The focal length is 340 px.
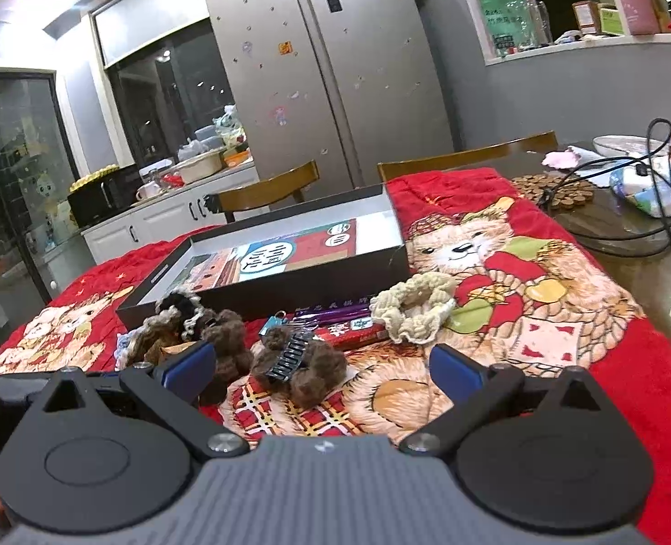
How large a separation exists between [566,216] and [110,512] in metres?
0.46

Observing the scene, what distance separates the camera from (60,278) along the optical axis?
5.666 feet

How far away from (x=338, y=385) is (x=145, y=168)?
2363 mm

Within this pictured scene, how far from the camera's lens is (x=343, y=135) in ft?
4.67

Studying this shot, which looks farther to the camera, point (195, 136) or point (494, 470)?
point (195, 136)

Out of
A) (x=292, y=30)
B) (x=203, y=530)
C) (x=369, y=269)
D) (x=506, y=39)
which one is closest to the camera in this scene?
(x=203, y=530)

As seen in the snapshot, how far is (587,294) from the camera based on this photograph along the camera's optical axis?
0.20 m

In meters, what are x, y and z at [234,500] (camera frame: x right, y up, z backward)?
(-0.015, -0.035, -0.041)

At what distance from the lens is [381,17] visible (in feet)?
3.92

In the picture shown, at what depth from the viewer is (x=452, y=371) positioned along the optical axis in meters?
0.11

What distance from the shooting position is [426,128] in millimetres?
1427

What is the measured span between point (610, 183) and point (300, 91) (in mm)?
1280

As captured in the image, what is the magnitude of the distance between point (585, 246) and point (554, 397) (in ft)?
0.96

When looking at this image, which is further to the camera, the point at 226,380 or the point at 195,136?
the point at 195,136

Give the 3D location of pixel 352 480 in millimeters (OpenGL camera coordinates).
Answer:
(3, -34, -48)

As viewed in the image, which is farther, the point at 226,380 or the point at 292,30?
the point at 292,30

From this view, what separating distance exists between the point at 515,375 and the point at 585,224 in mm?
349

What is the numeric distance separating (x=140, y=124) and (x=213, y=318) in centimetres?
248.1

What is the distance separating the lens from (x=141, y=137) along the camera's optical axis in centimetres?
206.9

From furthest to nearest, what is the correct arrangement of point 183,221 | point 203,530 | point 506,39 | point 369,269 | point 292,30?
point 183,221 > point 292,30 > point 506,39 > point 369,269 > point 203,530

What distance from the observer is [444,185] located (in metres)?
0.49

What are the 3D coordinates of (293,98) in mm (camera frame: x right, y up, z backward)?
(-178, 754, -1327)

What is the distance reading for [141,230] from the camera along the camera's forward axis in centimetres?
185.2
